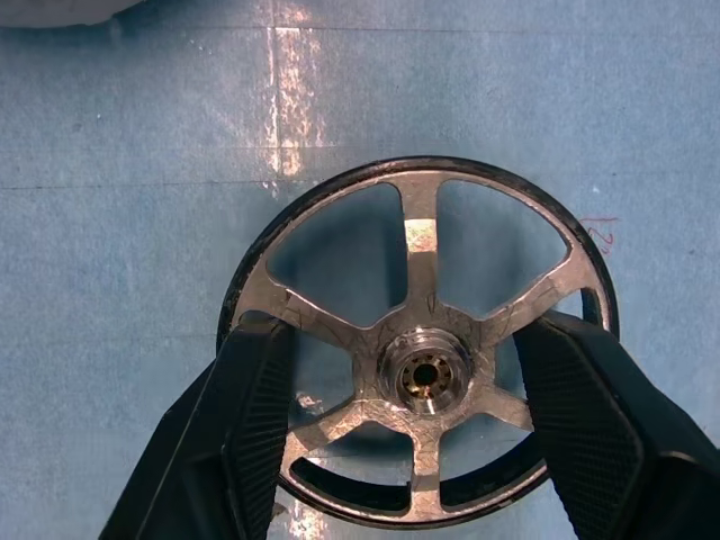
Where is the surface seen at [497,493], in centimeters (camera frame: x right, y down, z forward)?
(3.2, 5.0, 9.9)

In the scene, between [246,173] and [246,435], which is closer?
[246,435]

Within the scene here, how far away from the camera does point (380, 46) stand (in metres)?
0.11

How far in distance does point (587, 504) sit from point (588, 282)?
4.2 cm

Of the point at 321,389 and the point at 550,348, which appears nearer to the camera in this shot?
the point at 550,348

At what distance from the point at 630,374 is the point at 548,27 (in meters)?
0.09

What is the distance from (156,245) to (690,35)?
15.4 centimetres

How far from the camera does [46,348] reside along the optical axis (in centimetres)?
11.4

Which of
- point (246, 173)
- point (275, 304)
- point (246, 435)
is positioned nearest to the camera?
point (246, 435)

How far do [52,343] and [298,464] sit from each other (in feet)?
0.23

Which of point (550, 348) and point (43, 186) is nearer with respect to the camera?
point (550, 348)

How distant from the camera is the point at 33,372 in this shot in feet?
0.38

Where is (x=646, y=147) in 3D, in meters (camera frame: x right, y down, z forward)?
(0.082, -0.034, 0.123)

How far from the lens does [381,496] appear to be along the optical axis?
106 mm

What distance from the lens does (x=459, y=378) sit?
9.0 cm

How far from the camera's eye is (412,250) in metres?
0.09

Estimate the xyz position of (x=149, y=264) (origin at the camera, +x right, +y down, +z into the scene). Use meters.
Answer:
(-0.053, -0.001, 0.114)

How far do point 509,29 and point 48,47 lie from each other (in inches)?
4.45

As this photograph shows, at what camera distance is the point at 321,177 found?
0.11 m

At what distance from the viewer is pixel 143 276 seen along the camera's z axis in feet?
0.38

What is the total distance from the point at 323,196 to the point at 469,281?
0.05 metres

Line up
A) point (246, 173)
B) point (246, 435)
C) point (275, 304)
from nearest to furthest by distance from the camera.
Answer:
point (246, 435) < point (275, 304) < point (246, 173)

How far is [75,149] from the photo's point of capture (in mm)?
108
